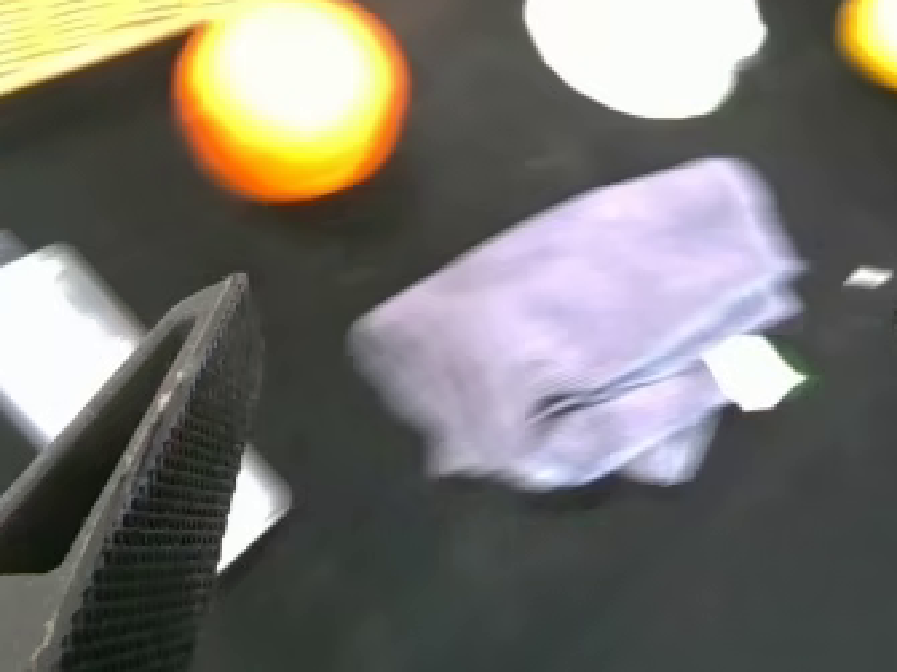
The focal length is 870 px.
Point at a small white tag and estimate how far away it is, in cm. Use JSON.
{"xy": [748, 365], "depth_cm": 36.0}
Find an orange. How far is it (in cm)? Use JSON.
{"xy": [290, 73], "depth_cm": 28.9}
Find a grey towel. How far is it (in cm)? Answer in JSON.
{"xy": [534, 349], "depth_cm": 31.9}
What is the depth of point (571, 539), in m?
0.327
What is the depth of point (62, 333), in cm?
29.1
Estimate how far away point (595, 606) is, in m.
0.320
